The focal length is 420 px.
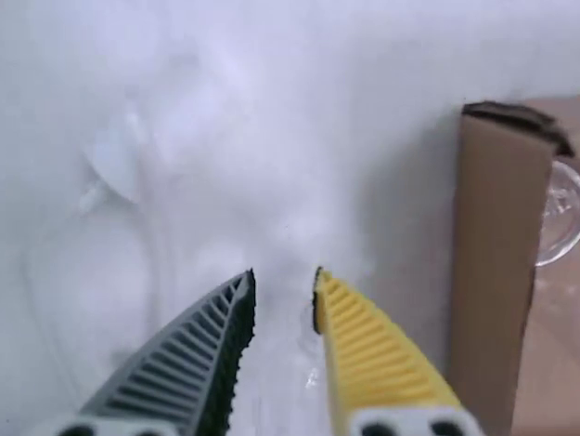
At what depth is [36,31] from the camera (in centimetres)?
12.0

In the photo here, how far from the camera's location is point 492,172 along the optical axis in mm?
116

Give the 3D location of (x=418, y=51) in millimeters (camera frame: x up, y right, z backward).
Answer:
(49, 38, -124)

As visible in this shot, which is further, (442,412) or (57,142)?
(57,142)

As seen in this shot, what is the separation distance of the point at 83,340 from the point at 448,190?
0.138 m

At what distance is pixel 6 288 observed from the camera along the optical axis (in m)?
0.145

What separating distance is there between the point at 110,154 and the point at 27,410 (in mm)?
110

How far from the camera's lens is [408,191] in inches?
5.41

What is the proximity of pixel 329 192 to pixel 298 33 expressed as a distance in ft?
0.160

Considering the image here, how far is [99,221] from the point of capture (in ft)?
0.453

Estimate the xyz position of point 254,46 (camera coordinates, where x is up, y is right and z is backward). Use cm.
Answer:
(5.0, -1.0, -12.3)

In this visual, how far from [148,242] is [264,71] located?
0.067 m

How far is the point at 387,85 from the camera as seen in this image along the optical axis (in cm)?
12.7

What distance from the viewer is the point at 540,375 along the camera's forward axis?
0.523 feet

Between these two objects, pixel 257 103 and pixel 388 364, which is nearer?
pixel 388 364

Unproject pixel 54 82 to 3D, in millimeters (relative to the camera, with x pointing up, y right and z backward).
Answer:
(40, -70, -125)

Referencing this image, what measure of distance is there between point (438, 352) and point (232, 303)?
0.088 meters

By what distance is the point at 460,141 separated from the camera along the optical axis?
0.133m

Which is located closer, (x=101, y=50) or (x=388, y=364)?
(x=388, y=364)

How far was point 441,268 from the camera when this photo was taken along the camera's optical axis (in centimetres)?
14.6

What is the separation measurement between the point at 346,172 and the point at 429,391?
0.071 m
